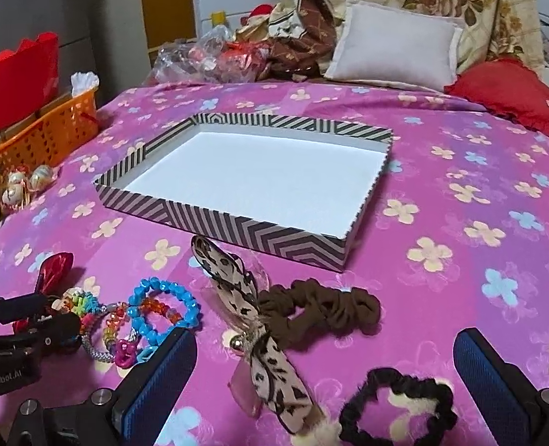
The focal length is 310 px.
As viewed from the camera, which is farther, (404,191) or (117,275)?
(404,191)

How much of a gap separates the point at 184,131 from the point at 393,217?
0.365 m

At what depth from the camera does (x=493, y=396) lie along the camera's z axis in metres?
0.063

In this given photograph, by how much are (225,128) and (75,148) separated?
42.2 cm

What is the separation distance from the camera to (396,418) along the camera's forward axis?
0.141 metres

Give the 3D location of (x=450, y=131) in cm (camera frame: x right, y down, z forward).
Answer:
(29.8, -16.6, 45.0)

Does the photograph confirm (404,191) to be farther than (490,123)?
No

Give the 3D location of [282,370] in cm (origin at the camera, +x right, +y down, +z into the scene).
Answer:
(0.3, 7.7, 14.7)

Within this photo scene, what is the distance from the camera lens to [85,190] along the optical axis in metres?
0.425

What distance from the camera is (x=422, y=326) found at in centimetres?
18.7

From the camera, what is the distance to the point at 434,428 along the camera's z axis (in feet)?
0.400

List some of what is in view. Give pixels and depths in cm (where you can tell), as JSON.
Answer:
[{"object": "black scrunchie", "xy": [396, 417], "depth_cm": 14.1}, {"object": "brown scrunchie", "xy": [322, 306], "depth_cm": 17.8}, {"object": "leopard bow", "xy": [263, 338], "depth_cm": 17.0}, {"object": "red cushion", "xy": [521, 96], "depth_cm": 50.8}, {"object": "bracelets", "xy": [159, 308]}]

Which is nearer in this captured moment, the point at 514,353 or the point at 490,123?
the point at 514,353

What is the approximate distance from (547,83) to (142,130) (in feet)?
4.024

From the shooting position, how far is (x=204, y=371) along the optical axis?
184mm

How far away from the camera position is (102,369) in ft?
0.620

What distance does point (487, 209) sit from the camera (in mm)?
278

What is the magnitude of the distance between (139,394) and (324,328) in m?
0.152
